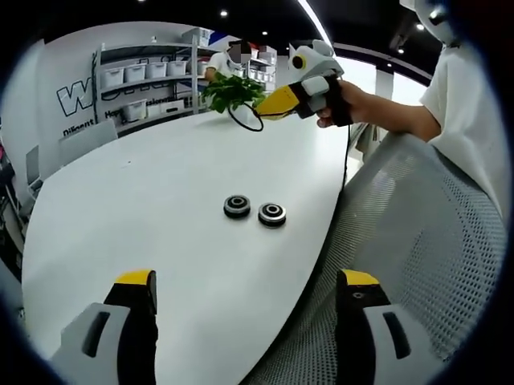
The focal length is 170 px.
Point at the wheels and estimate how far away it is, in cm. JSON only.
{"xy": [238, 206], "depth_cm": 26.2}
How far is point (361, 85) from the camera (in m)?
3.61
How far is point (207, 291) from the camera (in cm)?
16.4
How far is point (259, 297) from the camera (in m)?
0.16
